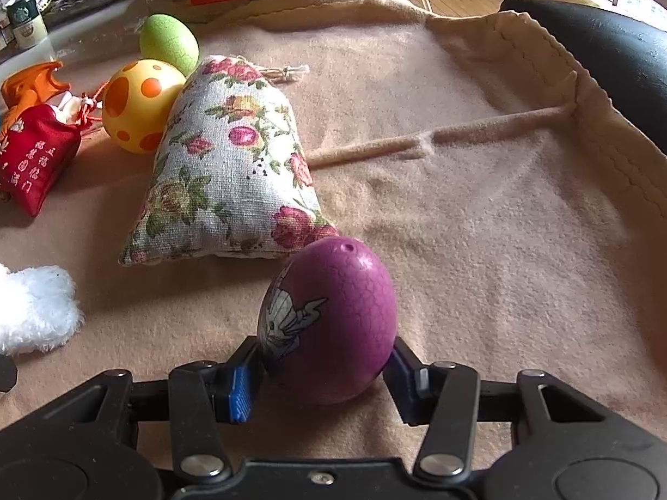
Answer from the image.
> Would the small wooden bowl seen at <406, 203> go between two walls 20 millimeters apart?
I can't tell, because I don't see any small wooden bowl.
> To grasp the purple plastic egg seen at <329, 317>, what opening width is needed? I need it in millimetres. Tell me briefly.
38 millimeters wide.
> Point to the beige blanket, then give the depth in millimetres.
<511, 235>, 204 millimeters
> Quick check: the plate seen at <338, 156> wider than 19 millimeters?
I'd need a view that shows the plate, and this one doesn't.
